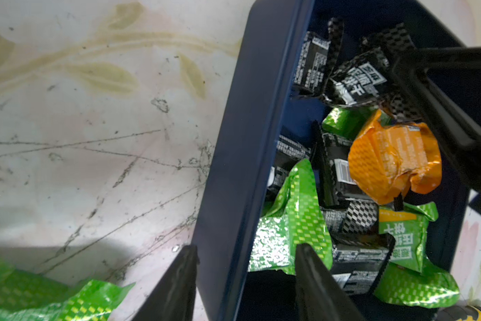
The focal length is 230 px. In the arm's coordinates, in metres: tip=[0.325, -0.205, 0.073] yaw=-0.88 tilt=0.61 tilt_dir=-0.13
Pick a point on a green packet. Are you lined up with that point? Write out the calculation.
Green packet: pixel (291, 224)
Going straight down, the gripper lands at: (245, 257)
Gap right in the image ≈ 0.041 m
Gap up in the image ≈ -0.005 m (as if seen from straight overhead; perspective puts the point's pixel above the landing spot)
Image right, in the arm's axes = (cos(yaw), sin(yaw)) = (cos(-0.88), sin(-0.88)) = (0.637, -0.771)
Image up, in the arm's axes = (-sin(yaw), cos(yaw)) = (0.771, 0.637)
Move = gap right · image right + gap up · image up = 0.041 · (0.637, -0.771) + (-0.005) · (0.771, 0.637) = (0.022, -0.035) m
Target = tip + move = (0.325, -0.205) + (0.022, -0.035) = (0.347, -0.240) m
Length of the move = √(0.022² + (-0.035)²) = 0.041 m
Lined up (within 0.02 m)? 0.041 ≥ 0.02, so no
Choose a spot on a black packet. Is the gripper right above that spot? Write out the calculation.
Black packet: pixel (362, 252)
Going straight down, the gripper lands at: (245, 257)
Gap right in the image ≈ 0.101 m
Gap up in the image ≈ -0.035 m (as if seen from straight overhead; perspective puts the point's pixel above the landing spot)
Image right, in the arm's axes = (cos(yaw), sin(yaw)) = (cos(-0.88), sin(-0.88)) = (0.637, -0.771)
Image up, in the arm's axes = (-sin(yaw), cos(yaw)) = (0.771, 0.637)
Move = gap right · image right + gap up · image up = 0.101 · (0.637, -0.771) + (-0.035) · (0.771, 0.637) = (0.037, -0.100) m
Target = tip + move = (0.325, -0.205) + (0.037, -0.100) = (0.362, -0.305) m
Length of the move = √(0.037² + (-0.100)²) = 0.107 m
Lined up (within 0.02 m)? 0.107 ≥ 0.02, so no
